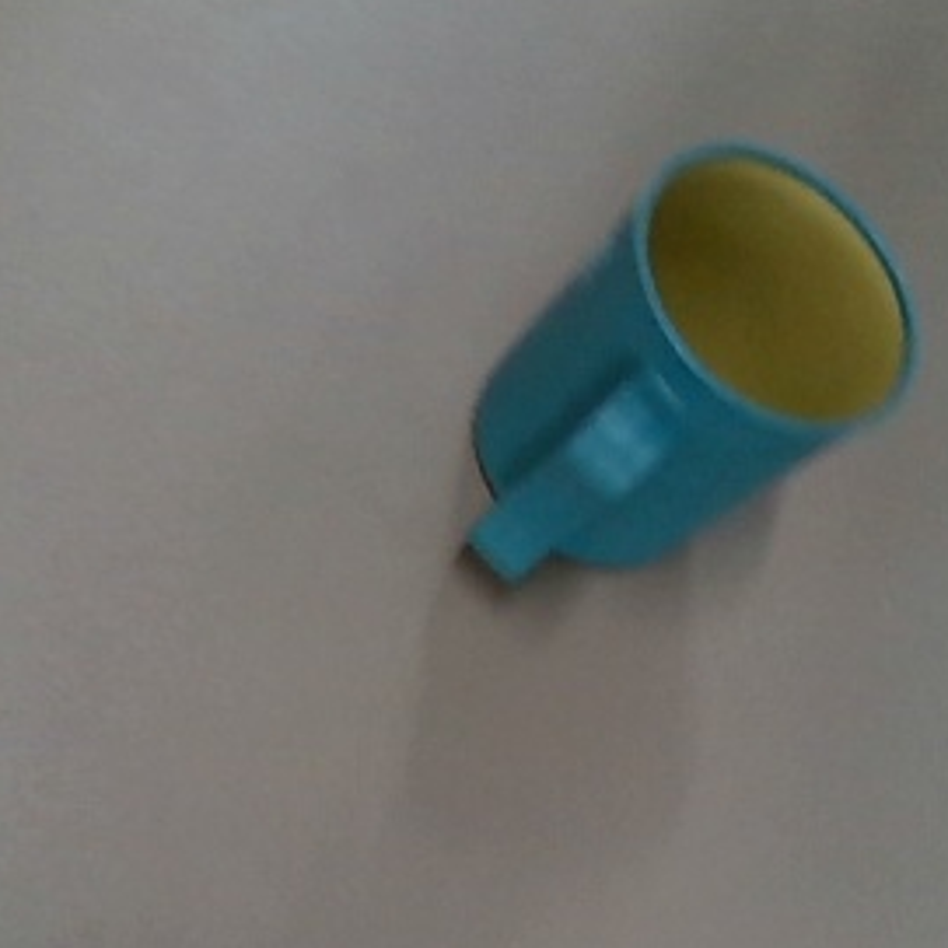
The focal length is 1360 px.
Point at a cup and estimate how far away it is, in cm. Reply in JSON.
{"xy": [732, 334], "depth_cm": 37.1}
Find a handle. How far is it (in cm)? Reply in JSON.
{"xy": [631, 428], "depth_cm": 31.0}
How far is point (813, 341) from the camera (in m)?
0.357
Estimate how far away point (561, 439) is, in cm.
34.4
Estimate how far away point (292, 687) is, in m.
0.345
